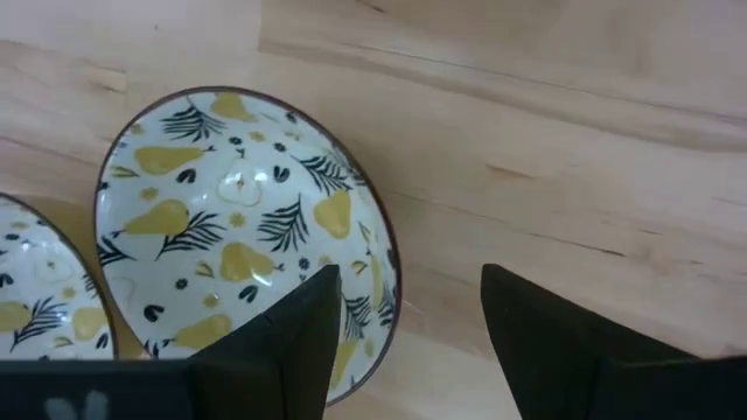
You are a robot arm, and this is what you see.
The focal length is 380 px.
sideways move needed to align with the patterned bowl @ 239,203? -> left: 7.3 centimetres
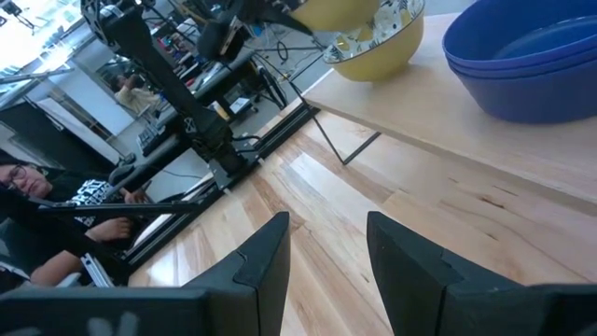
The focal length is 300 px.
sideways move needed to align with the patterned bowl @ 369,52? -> right: 6.1 centimetres
